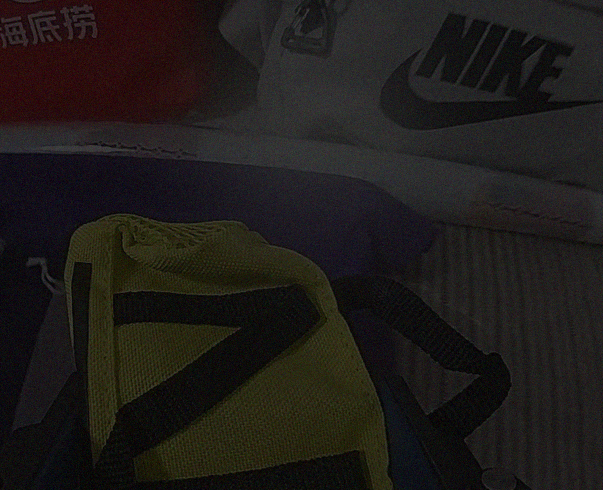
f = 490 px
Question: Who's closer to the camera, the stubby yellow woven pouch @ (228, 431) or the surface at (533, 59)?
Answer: the stubby yellow woven pouch @ (228, 431)

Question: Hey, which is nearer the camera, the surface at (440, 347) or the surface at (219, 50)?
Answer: the surface at (440, 347)

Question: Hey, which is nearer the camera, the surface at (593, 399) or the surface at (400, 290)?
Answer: the surface at (400, 290)

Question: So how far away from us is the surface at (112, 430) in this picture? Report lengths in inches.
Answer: 3.6 inches

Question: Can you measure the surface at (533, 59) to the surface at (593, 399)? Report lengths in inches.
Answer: 7.5 inches

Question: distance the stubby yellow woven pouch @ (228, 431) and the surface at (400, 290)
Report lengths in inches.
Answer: 2.2 inches

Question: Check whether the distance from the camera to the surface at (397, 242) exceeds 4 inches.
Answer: yes

